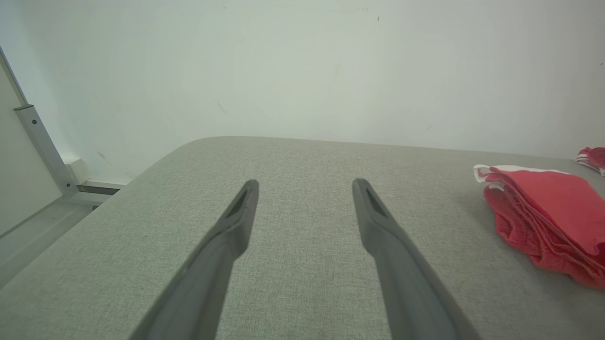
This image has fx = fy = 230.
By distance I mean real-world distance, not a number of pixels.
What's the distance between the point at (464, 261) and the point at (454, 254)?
approx. 1.1 cm

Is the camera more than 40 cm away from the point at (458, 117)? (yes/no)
yes

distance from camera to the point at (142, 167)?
approx. 79.1 cm

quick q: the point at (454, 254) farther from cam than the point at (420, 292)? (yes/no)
yes

